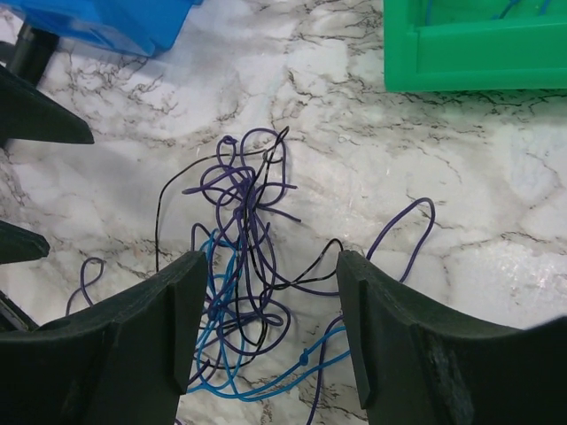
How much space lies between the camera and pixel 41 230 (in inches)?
11.22

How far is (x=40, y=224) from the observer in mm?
287

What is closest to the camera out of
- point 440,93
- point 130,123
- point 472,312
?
point 472,312

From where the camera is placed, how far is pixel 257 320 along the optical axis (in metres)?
0.204

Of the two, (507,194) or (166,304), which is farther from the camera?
(507,194)

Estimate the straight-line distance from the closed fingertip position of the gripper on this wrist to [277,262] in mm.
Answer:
58

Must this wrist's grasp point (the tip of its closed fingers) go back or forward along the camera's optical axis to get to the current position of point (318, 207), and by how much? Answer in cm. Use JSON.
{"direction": "forward", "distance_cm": 5.5}

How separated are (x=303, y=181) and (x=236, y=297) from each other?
81 mm

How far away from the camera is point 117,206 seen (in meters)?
0.260

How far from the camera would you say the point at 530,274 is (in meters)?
0.161

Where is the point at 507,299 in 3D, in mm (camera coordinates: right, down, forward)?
(105, 40, 163)

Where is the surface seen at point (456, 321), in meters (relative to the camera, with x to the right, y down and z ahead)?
(0.037, 0.023, 0.074)

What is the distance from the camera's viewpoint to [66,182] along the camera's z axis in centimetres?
28.5

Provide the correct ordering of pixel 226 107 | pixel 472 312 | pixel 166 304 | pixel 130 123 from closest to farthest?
1. pixel 166 304
2. pixel 472 312
3. pixel 226 107
4. pixel 130 123

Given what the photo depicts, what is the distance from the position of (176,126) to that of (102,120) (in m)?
0.078

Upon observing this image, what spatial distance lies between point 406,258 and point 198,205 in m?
0.136

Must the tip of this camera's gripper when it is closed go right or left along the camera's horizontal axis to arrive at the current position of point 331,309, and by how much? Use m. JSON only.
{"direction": "right", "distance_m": 0.031}

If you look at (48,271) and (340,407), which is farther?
(48,271)

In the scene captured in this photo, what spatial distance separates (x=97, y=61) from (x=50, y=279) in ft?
0.617

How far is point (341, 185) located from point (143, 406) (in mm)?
149

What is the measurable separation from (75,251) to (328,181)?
0.667 ft

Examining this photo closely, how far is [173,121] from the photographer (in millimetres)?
256

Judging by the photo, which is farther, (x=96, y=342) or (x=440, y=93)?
(x=440, y=93)

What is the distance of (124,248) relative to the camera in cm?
25.0

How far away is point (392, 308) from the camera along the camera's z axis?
0.276 ft

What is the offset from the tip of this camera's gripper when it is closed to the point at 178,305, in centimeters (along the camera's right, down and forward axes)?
(-2.8, 0.9, -3.8)

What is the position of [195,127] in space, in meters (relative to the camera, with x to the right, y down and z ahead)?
(-0.065, -0.062, 0.248)
